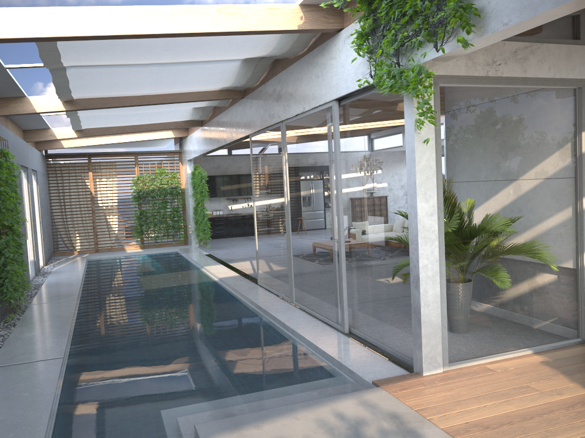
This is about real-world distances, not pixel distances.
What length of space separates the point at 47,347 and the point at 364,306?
376 centimetres

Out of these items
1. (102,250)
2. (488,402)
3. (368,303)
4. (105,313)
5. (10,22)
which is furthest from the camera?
(102,250)

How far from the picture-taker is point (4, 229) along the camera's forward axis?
751cm

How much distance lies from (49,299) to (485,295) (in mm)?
7432

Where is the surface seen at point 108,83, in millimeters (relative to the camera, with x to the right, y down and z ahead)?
(-2690, -1980, 7620)

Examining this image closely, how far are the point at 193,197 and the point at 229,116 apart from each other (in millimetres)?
5973

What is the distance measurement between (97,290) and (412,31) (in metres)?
8.10

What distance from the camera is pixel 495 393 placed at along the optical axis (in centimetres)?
419

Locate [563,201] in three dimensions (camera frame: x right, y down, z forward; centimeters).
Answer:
(269, -18, 519)

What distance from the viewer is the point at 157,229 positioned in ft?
54.8

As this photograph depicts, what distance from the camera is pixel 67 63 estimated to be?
20.0 feet

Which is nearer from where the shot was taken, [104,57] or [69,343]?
[104,57]

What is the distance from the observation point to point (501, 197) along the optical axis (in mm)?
4927

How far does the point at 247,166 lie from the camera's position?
19655 mm

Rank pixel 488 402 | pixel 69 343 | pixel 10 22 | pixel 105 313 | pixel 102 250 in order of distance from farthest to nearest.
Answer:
pixel 102 250, pixel 105 313, pixel 69 343, pixel 10 22, pixel 488 402

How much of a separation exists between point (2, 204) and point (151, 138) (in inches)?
338

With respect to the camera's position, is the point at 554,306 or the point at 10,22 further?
the point at 554,306

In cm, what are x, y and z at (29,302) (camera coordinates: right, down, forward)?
(-424, 134, 837)

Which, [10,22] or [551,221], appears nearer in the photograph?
[10,22]

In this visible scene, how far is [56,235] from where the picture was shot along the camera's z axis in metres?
17.2

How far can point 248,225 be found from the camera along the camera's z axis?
19.2m

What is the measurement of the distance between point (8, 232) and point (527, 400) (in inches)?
277

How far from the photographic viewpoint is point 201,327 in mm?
6984
